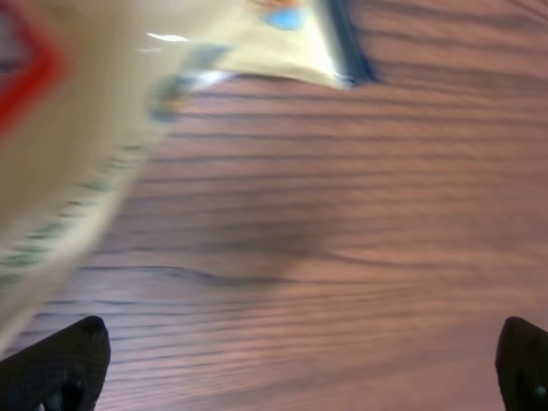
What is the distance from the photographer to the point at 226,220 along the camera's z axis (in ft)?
0.468

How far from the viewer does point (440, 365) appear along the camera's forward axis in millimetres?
241

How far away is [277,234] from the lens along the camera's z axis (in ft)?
0.505

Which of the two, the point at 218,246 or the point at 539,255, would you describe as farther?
the point at 539,255

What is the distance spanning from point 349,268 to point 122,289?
0.099 metres

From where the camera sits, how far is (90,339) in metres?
0.084

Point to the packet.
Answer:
(55, 126)

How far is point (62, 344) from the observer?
0.078 m

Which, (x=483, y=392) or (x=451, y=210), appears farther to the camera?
(x=483, y=392)

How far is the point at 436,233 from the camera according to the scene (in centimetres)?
19.2

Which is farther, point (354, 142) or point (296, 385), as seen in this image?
point (296, 385)

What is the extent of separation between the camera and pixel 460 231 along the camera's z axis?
0.199 meters

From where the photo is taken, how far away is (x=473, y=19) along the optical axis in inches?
6.04

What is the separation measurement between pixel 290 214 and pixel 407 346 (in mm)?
127

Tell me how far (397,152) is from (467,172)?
5.0cm

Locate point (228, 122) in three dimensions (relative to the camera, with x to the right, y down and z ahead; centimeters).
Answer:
(-1.5, -2.9, 13.0)

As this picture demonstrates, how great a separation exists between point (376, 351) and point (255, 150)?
0.461ft

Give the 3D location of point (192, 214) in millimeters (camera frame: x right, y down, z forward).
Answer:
(-29, 3, 136)
